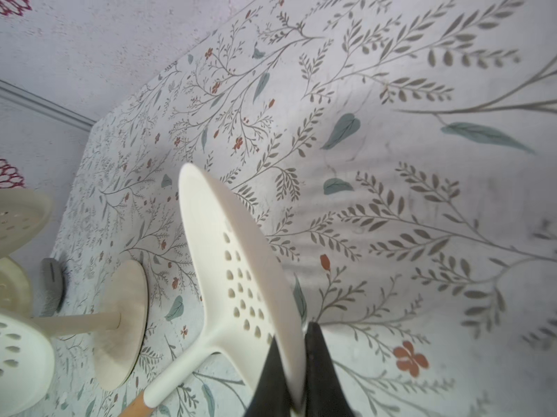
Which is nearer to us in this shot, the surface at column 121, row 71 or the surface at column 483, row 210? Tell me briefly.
The surface at column 483, row 210 is nearer.
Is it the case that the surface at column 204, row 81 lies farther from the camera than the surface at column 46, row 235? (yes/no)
no
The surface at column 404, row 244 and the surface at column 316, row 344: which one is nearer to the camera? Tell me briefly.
The surface at column 316, row 344 is the nearer one.
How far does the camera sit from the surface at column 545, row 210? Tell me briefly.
I'd estimate 9.1 centimetres.
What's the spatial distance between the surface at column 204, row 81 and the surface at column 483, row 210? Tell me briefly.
They're about 34.4 centimetres apart.
